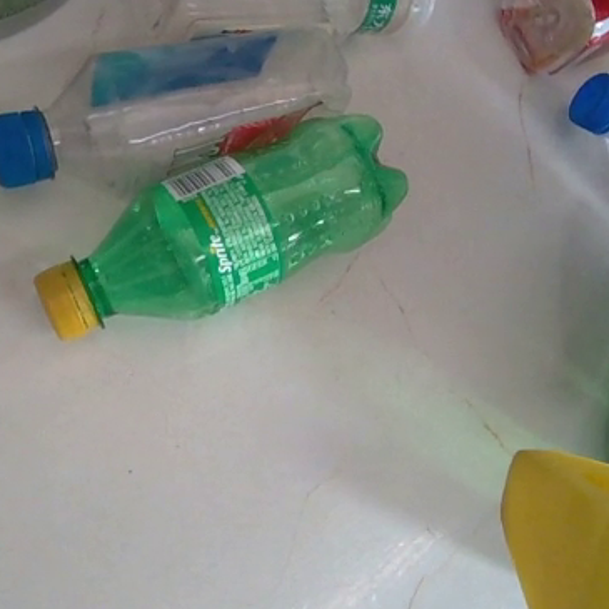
Suppose the Fiji bottle near (142, 114) leans over sideways onto the blue cap near (15, 135). Which side of the Fiji bottle near (142, 114) should be propped, left or right, camera's view?
=> left
Tallying items from right to left across the image, does the yellow cap near (60, 289) get tallied before the green bottle near (206, 239)?
=> no
If you swept your eyes down from the top edge of the picture, which of the yellow cap near (60, 289) or the blue cap near (15, 135) would you come to first?
=> the blue cap
Scanning the picture left to right like English text, which would you reach first, the Fiji bottle near (142, 114) or the blue cap near (15, 135)?
=> the blue cap
If the yellow cap near (60, 289) had been mistakenly moved to exactly where the green bottle near (206, 239) is, which way would it need to go back in the image, left or right?
=> left
